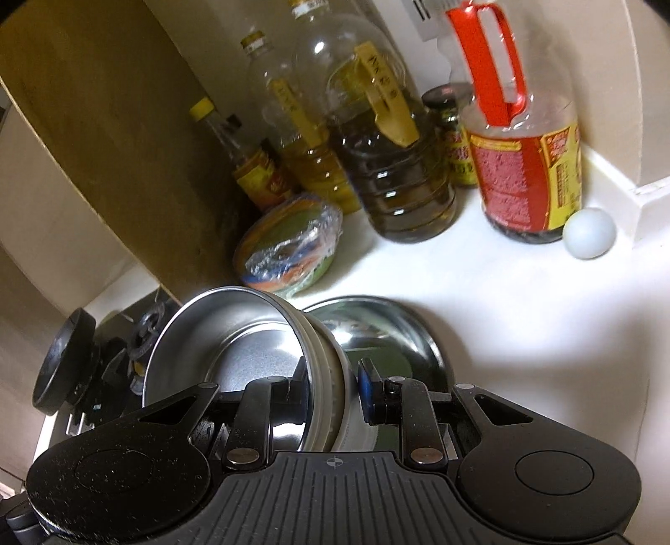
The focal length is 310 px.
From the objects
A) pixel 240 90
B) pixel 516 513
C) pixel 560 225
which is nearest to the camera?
pixel 516 513

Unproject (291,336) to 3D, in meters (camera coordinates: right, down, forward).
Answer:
(-0.022, 0.025, 0.169)

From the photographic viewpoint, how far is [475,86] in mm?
174

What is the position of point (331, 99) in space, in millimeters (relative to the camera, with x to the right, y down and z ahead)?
(-1, -174, 248)

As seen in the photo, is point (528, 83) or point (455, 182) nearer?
point (528, 83)

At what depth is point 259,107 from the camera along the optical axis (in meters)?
0.352

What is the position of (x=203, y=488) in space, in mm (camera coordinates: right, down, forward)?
(-23, 35, 45)

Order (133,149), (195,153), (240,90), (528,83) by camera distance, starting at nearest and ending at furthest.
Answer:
(528,83), (133,149), (195,153), (240,90)

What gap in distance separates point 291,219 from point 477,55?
0.282 metres

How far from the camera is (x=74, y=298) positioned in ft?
2.691

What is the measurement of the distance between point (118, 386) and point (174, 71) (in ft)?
1.830

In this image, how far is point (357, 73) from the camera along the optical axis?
221 millimetres

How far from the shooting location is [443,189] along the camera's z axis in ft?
1.011

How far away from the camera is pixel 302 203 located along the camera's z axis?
39.5 centimetres

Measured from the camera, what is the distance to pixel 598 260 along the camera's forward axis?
0.696 ft

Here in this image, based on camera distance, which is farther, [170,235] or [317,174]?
[317,174]

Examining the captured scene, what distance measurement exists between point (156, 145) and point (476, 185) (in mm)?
388

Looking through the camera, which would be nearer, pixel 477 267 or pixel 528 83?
pixel 528 83

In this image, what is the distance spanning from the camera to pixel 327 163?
394 mm

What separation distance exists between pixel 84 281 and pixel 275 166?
80.7 cm

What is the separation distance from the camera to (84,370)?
57.6 cm

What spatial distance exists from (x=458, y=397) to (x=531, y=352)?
17.4cm

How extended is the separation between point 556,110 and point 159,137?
1.335 ft
